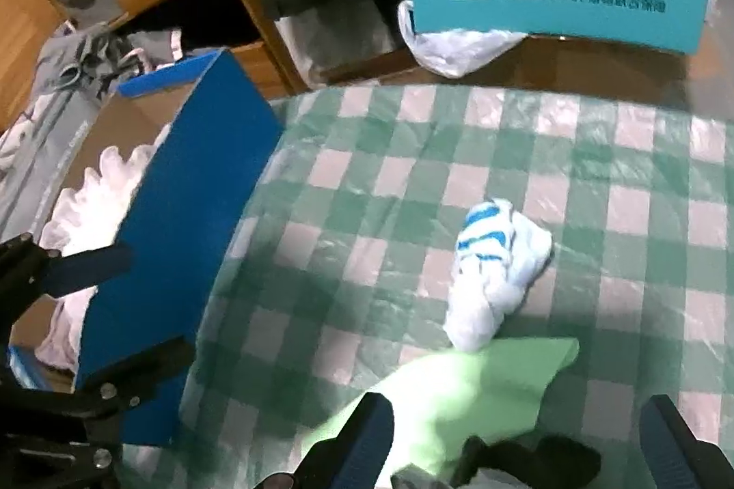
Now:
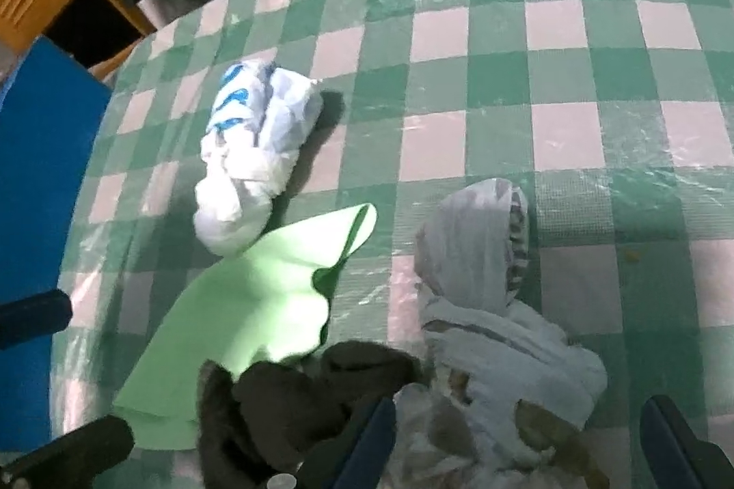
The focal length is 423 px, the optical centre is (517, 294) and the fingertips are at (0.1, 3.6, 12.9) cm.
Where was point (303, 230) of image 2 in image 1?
[526, 346]
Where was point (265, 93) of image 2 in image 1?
[512, 235]
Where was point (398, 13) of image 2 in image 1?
[597, 179]
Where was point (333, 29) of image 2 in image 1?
[542, 172]
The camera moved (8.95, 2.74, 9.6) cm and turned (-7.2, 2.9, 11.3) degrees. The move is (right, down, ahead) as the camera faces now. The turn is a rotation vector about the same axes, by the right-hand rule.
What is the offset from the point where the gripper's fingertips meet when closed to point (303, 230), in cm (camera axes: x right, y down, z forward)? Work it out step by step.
In image 1: (526, 346)
Lens distortion: too large to triangulate
Depth by eye ≈ 16.8 cm
Right of the camera ≈ -9.4 cm
Down from the camera ≈ -2.8 cm
Offset = (right, down, depth) - fingertips = (-9.4, -2.8, 16.8) - (0.1, 3.6, 12.9) = (-9.5, -6.4, 3.9) cm
Between the fingers? no
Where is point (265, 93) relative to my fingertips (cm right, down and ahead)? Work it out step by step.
In image 1: (512, 235)
Lens distortion: too large to triangulate
Depth by eye ≈ 14.6 cm
Right of the camera ≈ -11.1 cm
Down from the camera ≈ -8.8 cm
Offset = (right, down, depth) - fingertips = (-11.1, -8.8, 14.6) - (0.1, 3.6, 12.9) = (-11.2, -12.4, 1.7) cm
Between the fingers? no
